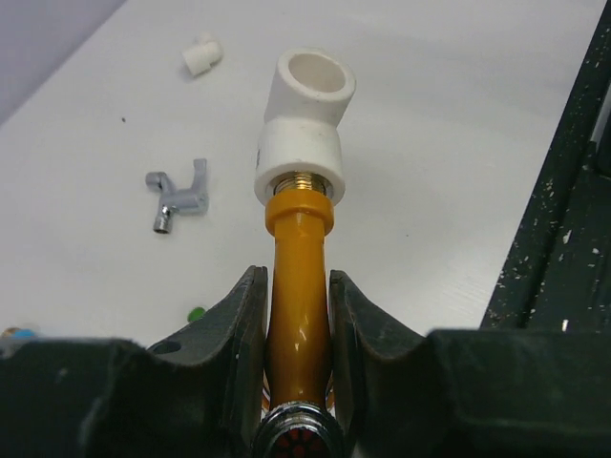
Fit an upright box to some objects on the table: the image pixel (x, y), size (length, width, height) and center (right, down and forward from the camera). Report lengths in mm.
1. gray faucet: [194, 199]; [78, 76, 26]; [-149, -35, 442] mm

